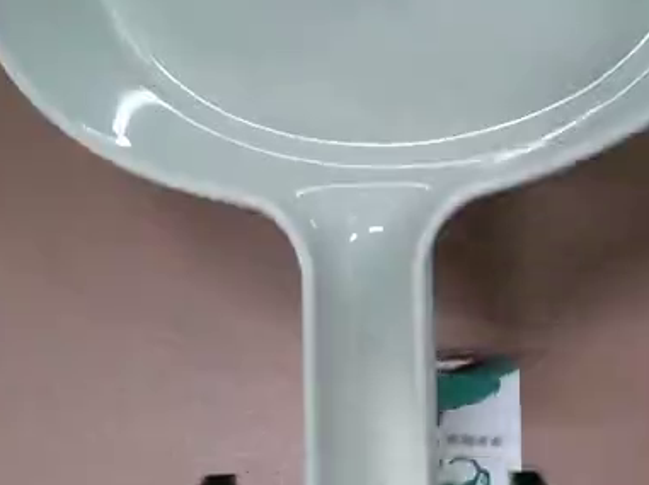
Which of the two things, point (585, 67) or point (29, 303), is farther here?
point (29, 303)

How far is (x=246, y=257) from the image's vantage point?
229 mm

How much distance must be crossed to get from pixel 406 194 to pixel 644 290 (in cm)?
9.9

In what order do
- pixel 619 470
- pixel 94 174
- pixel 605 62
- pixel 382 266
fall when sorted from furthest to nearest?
1. pixel 94 174
2. pixel 619 470
3. pixel 605 62
4. pixel 382 266

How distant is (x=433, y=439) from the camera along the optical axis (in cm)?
14.2

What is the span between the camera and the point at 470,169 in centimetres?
16.1

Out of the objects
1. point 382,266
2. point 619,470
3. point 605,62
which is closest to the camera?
point 382,266

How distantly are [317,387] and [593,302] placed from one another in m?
0.104

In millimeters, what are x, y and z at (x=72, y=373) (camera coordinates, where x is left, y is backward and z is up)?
(91, -252, -48)

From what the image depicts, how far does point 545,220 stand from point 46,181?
17.2 centimetres

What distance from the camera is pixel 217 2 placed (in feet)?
0.649

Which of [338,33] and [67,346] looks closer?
[338,33]

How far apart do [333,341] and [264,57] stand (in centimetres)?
9.6

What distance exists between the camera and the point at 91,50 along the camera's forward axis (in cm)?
18.1

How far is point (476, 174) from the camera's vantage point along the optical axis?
0.480 ft

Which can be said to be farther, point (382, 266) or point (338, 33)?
point (338, 33)

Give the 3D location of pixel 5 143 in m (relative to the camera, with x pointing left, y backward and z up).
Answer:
(0.110, -0.248, 0.034)

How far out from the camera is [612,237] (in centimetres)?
19.7

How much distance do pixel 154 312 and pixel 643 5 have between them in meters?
0.185

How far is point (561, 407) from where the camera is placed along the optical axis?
20.7 centimetres

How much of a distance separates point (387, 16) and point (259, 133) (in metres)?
0.056

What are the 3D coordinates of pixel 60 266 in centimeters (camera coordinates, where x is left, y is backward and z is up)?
(9.3, -24.8, -0.9)

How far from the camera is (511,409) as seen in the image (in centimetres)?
19.4
